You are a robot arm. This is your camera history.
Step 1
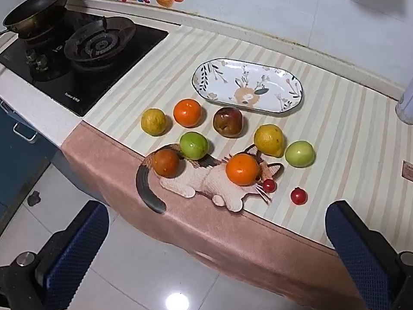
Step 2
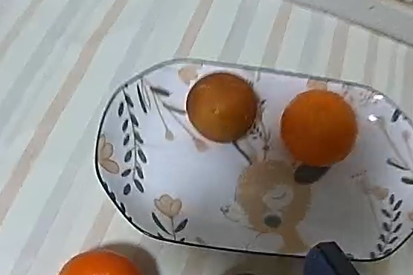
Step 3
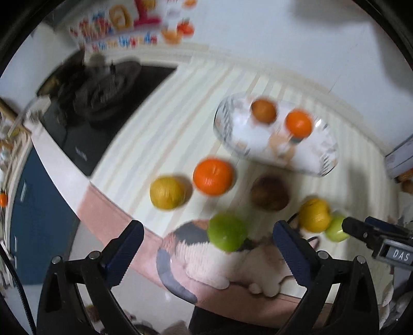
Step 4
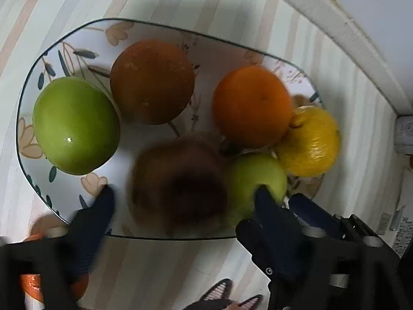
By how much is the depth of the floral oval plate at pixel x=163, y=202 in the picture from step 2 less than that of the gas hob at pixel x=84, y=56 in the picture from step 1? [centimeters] 40.7 centimeters.
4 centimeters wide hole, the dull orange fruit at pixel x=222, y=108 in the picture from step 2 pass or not No.
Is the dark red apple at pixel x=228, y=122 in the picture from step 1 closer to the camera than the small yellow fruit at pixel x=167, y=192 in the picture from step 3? No.
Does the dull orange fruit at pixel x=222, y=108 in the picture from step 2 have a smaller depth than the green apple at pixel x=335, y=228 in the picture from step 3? No.
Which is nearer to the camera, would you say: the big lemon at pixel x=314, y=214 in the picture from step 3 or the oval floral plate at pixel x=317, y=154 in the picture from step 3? The big lemon.
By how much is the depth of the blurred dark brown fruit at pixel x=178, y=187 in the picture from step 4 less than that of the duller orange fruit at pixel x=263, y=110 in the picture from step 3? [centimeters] 15.5 centimeters.
